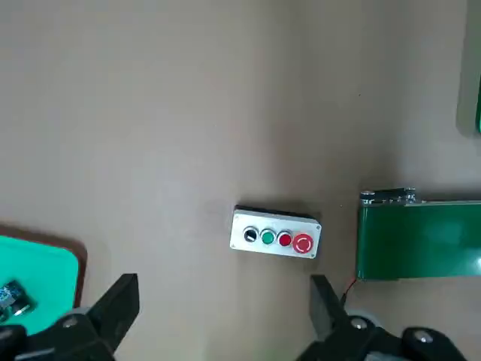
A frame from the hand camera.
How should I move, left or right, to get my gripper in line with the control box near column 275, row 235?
Right.
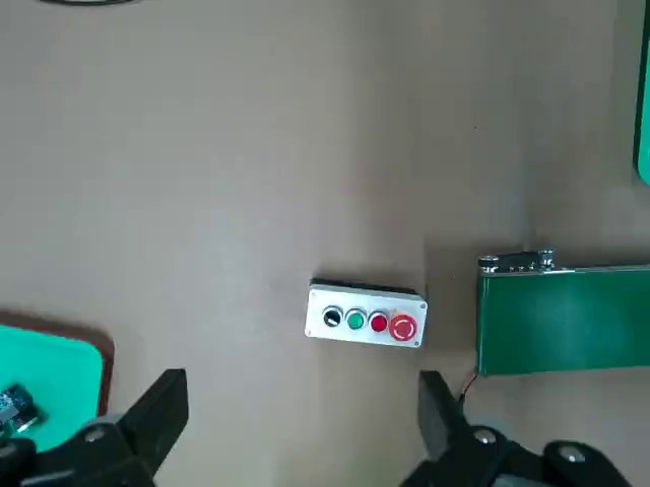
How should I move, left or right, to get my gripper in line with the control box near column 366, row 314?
Right.
